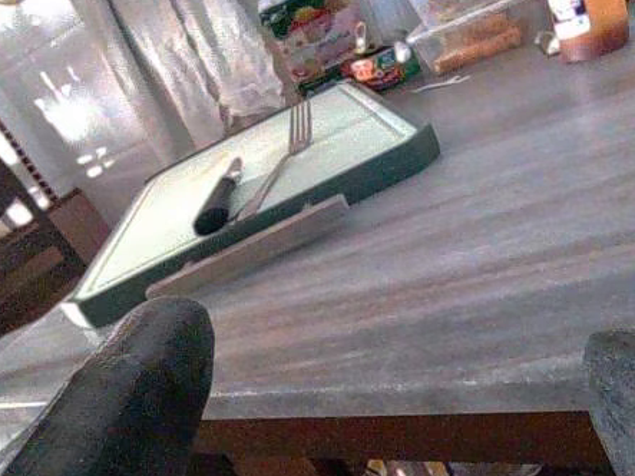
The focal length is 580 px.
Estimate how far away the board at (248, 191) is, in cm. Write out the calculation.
Real span ≈ 26.8 cm
Endpoints: (87, 272), (401, 115)
Span in the image = √((401 − 87)² + (272 − 115)²) = 351 px
Depth = focal length × real span ÷ span in the image = 580 × 26.8 ÷ 351 = 44.3 cm
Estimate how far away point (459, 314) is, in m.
0.23
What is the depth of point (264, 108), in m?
0.88
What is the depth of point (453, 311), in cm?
23.1
